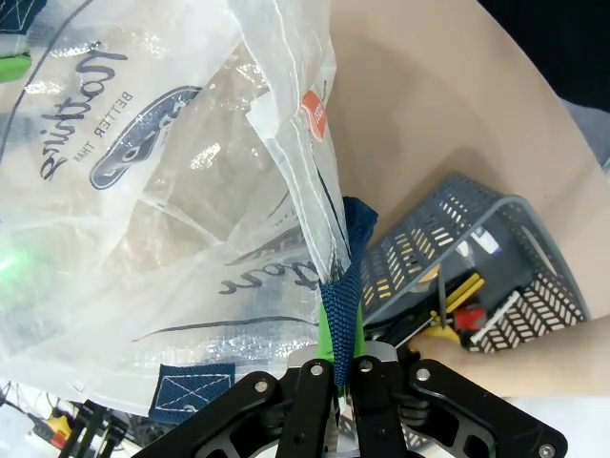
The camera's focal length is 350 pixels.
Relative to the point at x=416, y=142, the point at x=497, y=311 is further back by 6.9 centimetres.
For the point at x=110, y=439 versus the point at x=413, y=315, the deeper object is the point at x=110, y=439.
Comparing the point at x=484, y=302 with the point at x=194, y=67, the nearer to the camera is the point at x=194, y=67.
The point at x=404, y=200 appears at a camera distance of 36.8 centimetres.
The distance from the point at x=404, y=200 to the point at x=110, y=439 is 93.9 centimetres.
